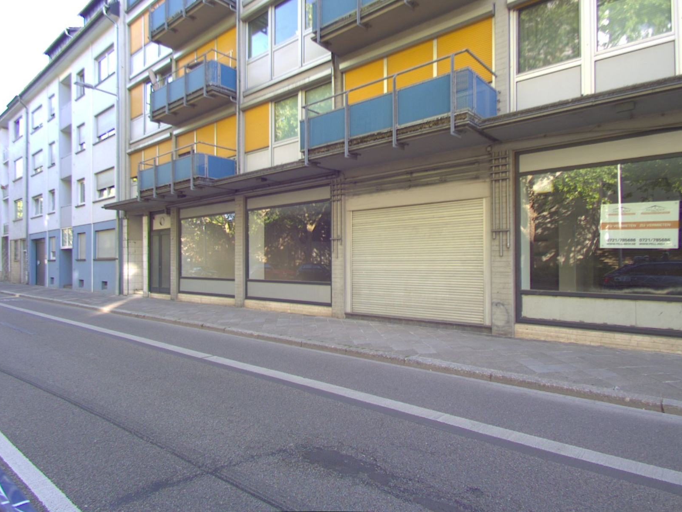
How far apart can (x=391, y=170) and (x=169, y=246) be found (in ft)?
32.9

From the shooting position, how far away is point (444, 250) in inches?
350

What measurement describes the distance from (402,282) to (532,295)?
8.82 feet

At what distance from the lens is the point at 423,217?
9181mm

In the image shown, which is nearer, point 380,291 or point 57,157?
point 380,291

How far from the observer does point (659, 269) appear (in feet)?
59.0

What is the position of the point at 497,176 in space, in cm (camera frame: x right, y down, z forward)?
(291, -144, 805)

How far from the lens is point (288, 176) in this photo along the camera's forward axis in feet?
35.9

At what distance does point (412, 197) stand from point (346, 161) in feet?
5.42

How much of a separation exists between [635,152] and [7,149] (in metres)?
41.7

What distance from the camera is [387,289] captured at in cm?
975

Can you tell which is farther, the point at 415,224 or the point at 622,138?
the point at 415,224

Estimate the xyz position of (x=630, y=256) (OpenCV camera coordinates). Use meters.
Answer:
(12.28, 0.01, 18.61)

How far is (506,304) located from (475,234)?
1.43 m

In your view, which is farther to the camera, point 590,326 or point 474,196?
point 474,196

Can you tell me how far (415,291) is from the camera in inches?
367

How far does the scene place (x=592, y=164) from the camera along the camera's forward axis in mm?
7236

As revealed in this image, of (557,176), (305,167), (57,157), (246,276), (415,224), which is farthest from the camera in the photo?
(57,157)

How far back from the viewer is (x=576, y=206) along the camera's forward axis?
1194 centimetres

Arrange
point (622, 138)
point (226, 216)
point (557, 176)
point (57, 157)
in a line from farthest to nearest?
point (57, 157) > point (226, 216) > point (557, 176) > point (622, 138)

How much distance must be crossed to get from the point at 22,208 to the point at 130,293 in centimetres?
2124

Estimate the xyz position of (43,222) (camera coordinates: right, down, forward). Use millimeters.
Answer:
(-18595, -2070, 25837)

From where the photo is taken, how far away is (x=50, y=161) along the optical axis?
997 inches
